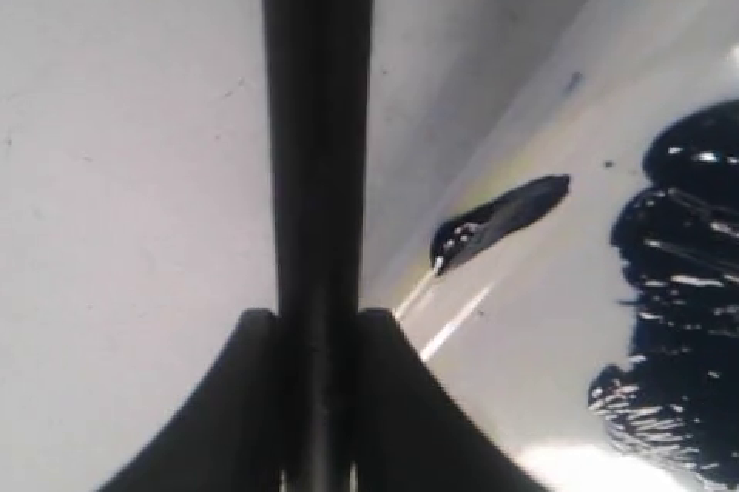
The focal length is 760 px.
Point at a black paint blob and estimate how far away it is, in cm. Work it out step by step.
Position in the image: (468, 235)
Opposite edges: (430, 255), (568, 182)
Size in the image = √((568 − 430)² + (255 − 182)²) = 156 px
Real size ≈ 2.4 cm
Distance from the camera = focal length × real size ÷ size in the image = 760 × 2.4 ÷ 156 = 11.7 cm
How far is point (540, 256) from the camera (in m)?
0.13
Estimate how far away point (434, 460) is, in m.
0.08
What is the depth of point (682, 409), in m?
0.14
